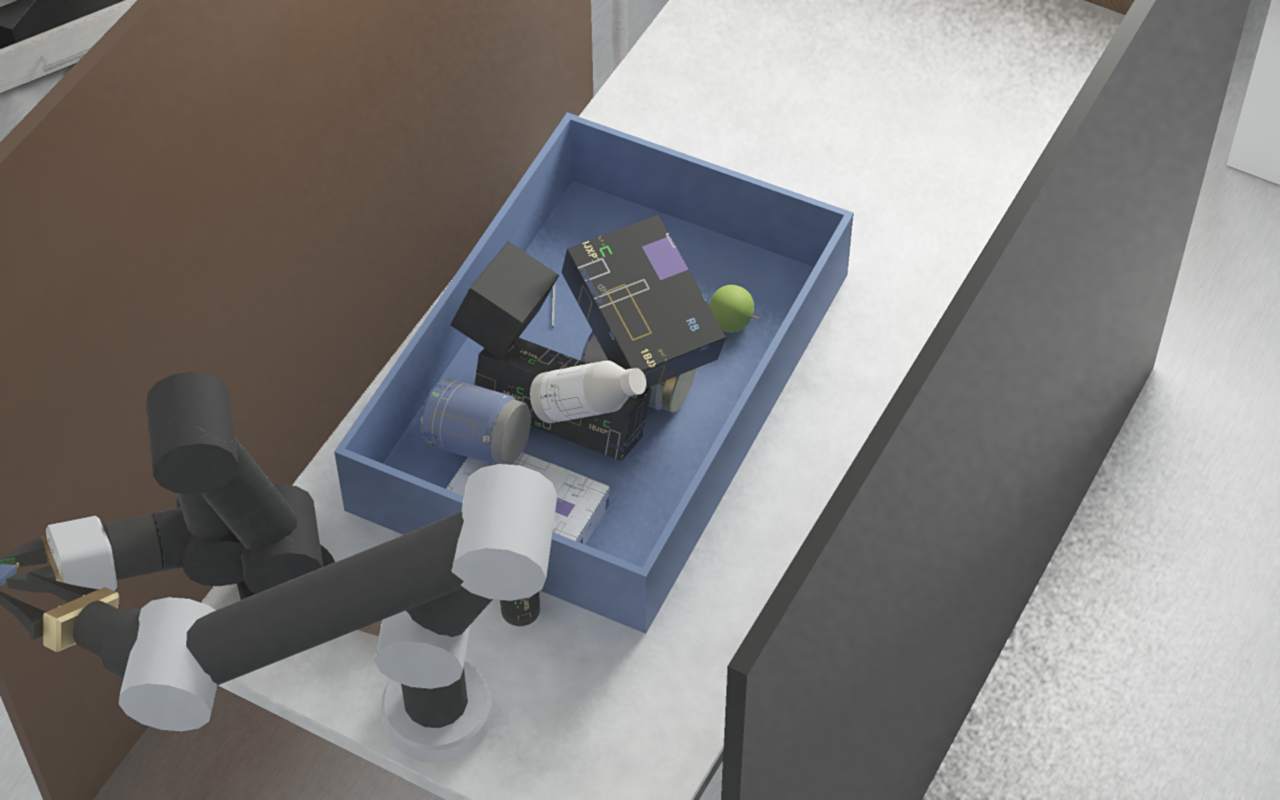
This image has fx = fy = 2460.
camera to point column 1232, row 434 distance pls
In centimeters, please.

390 cm, roughly.

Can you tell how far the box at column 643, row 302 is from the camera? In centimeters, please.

Depth: 292 cm.

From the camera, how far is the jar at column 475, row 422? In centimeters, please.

I'd say 287 cm.

